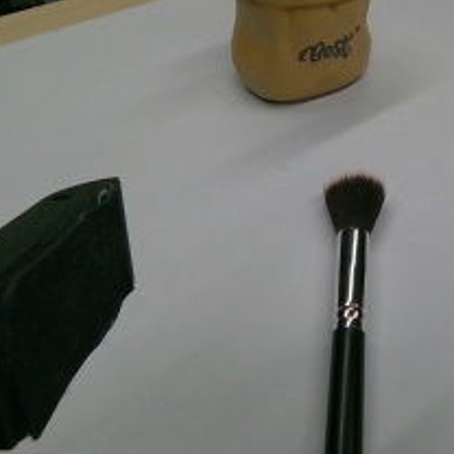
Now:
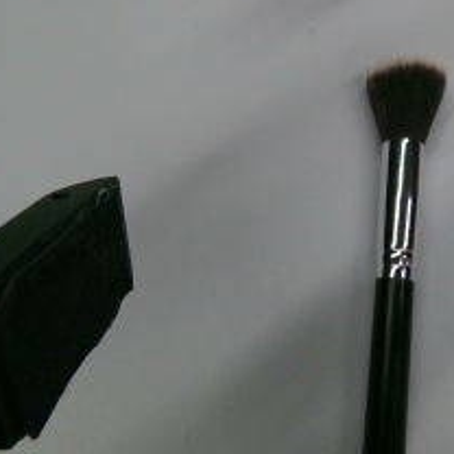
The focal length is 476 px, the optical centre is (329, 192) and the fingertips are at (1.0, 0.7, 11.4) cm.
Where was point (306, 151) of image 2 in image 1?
[276, 245]
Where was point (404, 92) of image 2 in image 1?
[351, 194]
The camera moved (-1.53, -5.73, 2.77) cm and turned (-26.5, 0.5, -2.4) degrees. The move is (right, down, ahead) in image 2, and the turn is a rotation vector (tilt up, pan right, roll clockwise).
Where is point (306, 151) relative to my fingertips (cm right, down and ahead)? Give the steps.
Same point in image 1: (276, 245)
Lens distortion: small
With the camera's turn undone = (276, 245) rotated by (26.5, -0.5, 2.4) degrees = (271, 15)
Shift in y = 15 - 151 = -136 px
Pixels from centre = 15 - 192 = -177 px
Depth = (focal length * move down - pixels from centre * move ahead) / shift = (476 * (-5.73) - (-177) * 2.77) / (-136) = (-2727.48 - (-490.29)) / (-136) = -2237.19 / (-136) = 16.4 cm
Right of the camera = (x - centre x) * depth / focal length = (306 - 329) * 16.4 / 476 = -0.8 cm
Down from the camera = (y - centre y) * depth / focal length = (151 - 192) * 16.4 / 476 = -1.4 cm
From the fingertips = (right, down, depth) - fingertips = (-0.8, -1.4, 16.4) - (1.0, 0.7, 11.4) = (-1.8, -2.1, 5.0) cm
Would the fingertips close on that exact spot? no
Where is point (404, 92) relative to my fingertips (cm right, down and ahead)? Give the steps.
Same point in image 1: (351, 194)
Lens distortion: small
With the camera's turn undone = (351, 194) rotated by (26.5, -0.5, 2.4) degrees = (354, -42)
Shift in y = -42 - 92 = -134 px
Pixels from centre = -42 - 192 = -234 px
Depth = (focal length * move down - pixels from centre * move ahead) / shift = (476 * (-5.73) - (-234) * 2.77) / (-134) = (-2727.48 - (-648.18)) / (-134) = -2079.3 / (-134) = 15.5 cm
Right of the camera = (x - centre x) * depth / focal length = (404 - 329) * 15.5 / 476 = 2.4 cm
Down from the camera = (y - centre y) * depth / focal length = (92 - 192) * 15.5 / 476 = -3.3 cm
From the fingertips = (right, down, depth) - fingertips = (2.4, -3.3, 15.5) - (1.0, 0.7, 11.4) = (1.4, -4.0, 4.1) cm
Would the fingertips close on that exact spot? no
